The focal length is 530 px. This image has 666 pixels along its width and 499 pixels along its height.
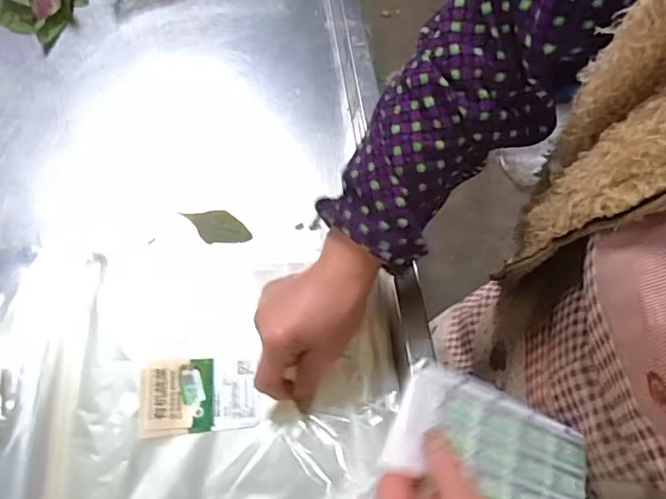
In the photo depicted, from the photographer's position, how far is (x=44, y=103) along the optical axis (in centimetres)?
55.6

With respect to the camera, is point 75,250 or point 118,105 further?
point 118,105

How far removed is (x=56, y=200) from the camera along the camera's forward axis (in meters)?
0.498

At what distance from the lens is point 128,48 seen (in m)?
0.594

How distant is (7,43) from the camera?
594 millimetres

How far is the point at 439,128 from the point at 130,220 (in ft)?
0.960

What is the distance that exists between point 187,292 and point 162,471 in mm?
144

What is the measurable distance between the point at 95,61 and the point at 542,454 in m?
0.580

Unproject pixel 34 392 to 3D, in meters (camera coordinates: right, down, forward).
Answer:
(-0.233, 0.111, 0.400)

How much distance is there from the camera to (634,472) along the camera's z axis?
339mm

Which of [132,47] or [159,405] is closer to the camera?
[159,405]

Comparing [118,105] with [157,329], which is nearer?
[157,329]

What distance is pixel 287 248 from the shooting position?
485 millimetres

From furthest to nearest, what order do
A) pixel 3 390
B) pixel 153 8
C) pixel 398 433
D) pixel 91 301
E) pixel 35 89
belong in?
1. pixel 153 8
2. pixel 35 89
3. pixel 91 301
4. pixel 3 390
5. pixel 398 433

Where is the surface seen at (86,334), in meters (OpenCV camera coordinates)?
(-0.202, 0.069, 0.423)

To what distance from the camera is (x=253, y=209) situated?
1.667 ft

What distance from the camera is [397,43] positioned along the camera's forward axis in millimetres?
1741

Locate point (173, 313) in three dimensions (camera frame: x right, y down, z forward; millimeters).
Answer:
(-138, 54, 447)

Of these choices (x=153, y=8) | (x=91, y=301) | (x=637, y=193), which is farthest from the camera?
(x=153, y=8)

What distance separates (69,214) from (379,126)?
307 millimetres

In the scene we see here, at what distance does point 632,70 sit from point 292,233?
0.310 m

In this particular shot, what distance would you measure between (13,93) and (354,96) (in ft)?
1.211

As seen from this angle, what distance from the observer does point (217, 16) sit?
624 mm
